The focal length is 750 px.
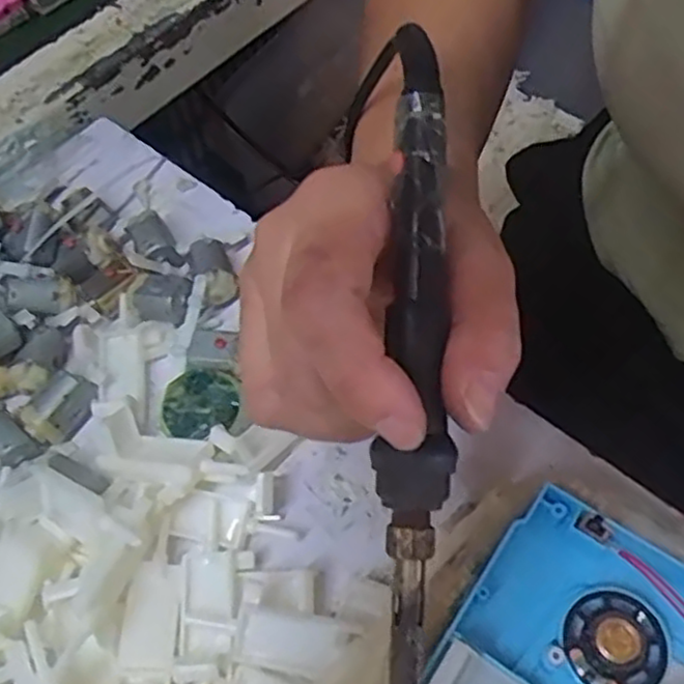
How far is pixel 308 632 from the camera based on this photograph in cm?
24.5

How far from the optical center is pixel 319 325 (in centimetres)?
18.1

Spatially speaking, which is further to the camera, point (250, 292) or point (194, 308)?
point (194, 308)

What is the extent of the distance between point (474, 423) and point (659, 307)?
0.219m

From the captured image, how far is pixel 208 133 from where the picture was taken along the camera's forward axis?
2.647ft

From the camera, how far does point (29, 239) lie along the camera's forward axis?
322 mm

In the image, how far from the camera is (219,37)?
453mm

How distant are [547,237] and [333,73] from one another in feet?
1.751

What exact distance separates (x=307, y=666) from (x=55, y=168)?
0.889 ft

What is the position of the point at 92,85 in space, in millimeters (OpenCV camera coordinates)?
(-136, -140, 403)

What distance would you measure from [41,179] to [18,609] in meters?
0.214

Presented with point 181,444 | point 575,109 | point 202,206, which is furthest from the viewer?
point 575,109

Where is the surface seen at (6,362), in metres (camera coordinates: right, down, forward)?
(-0.136, 0.008, 0.305)

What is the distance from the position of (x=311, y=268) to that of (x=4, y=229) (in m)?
0.216

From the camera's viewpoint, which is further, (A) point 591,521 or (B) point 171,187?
(B) point 171,187

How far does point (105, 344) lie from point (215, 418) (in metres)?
0.064

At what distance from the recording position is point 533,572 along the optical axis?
232mm

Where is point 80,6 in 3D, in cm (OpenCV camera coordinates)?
(-16.4, -21.1, 46.2)

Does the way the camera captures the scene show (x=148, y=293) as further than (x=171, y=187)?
No

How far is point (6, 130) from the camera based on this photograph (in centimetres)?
38.0

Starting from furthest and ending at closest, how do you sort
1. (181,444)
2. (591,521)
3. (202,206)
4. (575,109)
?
(575,109) → (202,206) → (181,444) → (591,521)

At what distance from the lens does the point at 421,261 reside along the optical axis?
205 millimetres

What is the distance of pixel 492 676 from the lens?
212 millimetres
